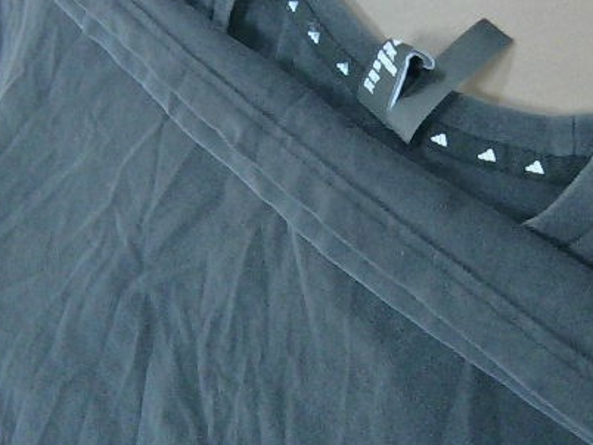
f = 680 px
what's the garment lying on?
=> a plain beige surface
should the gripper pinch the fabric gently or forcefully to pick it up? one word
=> gently
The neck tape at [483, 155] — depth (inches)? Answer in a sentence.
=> The camera depth at the neck tape at [483, 155] is 10 inches.
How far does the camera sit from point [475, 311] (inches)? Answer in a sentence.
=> The distance between the camera and point [475, 311] comes out to 10 inches.
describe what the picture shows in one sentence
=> A wrinkled dark grey shirt is laid out with its collar, a loose label and white triangle logos on the neck tape visible near the top.
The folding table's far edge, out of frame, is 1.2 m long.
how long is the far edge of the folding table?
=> 1.2 m
